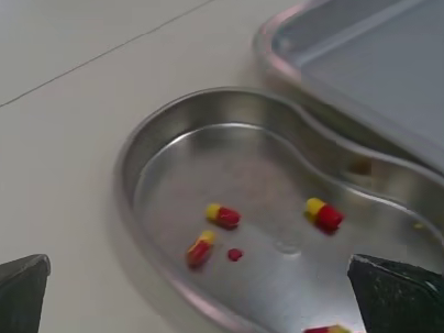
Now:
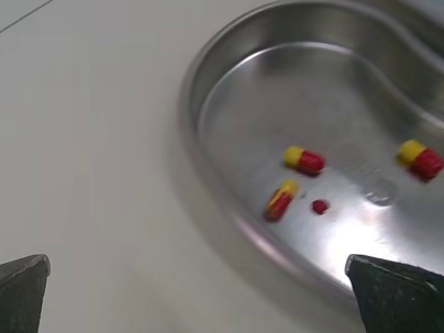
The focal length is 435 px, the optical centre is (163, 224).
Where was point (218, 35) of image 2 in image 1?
[151, 117]
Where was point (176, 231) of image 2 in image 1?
[104, 278]
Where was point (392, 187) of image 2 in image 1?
[300, 238]
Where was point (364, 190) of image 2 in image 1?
[274, 241]
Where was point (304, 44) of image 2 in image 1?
[226, 124]
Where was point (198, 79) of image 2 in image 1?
[134, 152]
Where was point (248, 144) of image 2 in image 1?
[176, 205]
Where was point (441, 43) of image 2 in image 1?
[331, 119]
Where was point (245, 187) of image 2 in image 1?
[170, 240]
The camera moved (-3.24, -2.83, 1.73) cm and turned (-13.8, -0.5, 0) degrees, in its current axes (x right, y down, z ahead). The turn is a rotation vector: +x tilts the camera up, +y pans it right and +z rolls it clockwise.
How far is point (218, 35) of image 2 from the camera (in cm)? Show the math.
Same point in image 1: (151, 117)
Lens distortion: small
Corrected for the turn = (151, 117) rotated by (13.8, 0.5, 0) degrees = (154, -4)
Disparity in x = 154 - 218 = -64 px
Pixels from centre = 154 - 163 = -9 px
Depth = (focal length * move right - pixels from centre * move ahead) / disparity = (435 * (-3.24) - (-9) * 1.73) / (-64) = (-1409.4 - (-15.57)) / (-64) = -1393.83 / (-64) = 21.8 cm
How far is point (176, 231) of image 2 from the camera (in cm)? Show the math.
Same point in image 1: (104, 278)
Lens distortion: small
Corrected for the turn = (104, 278) rotated by (13.8, 0.5, 0) degrees = (108, 173)
Disparity in x = 108 - 176 = -68 px
Pixels from centre = 108 - 163 = -55 px
Depth = (focal length * move right - pixels from centre * move ahead) / disparity = (435 * (-3.24) - (-55) * 1.73) / (-68) = (-1409.4 - (-95.15)) / (-68) = -1314.25 / (-68) = 19.3 cm
